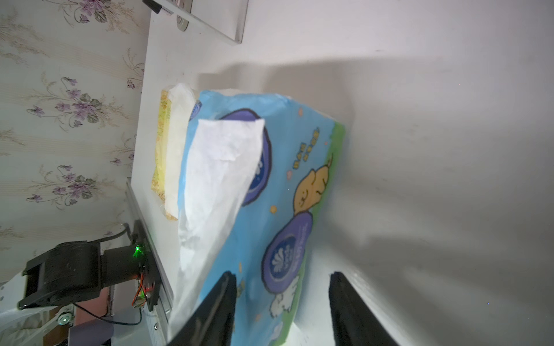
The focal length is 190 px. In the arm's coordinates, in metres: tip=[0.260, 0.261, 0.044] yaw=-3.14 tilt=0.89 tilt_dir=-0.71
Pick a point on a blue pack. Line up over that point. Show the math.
Blue pack: pixel (262, 250)
Going straight down, the gripper lands at: (280, 282)
Error right in the picture ~ 0.002 m
Error up in the picture ~ 0.017 m
Picture right, in the arm's axes = (cos(yaw), sin(yaw)) = (cos(-3.14), sin(-3.14)) = (-1.000, -0.002)
Picture up, in the arm's axes = (-sin(yaw), cos(yaw)) = (0.002, -1.000)
Move = error right * picture right + error up * picture up = 0.002 * (-1.000, -0.002) + 0.017 * (0.002, -1.000) = (-0.002, -0.017) m
Goal = tip + move = (0.260, 0.261) + (-0.002, -0.017) = (0.258, 0.244) m
Distance to move = sqrt((-0.002)**2 + (-0.017)**2) = 0.017 m
Lined up already (within 0.02 m)? 0.017 < 0.02, so yes
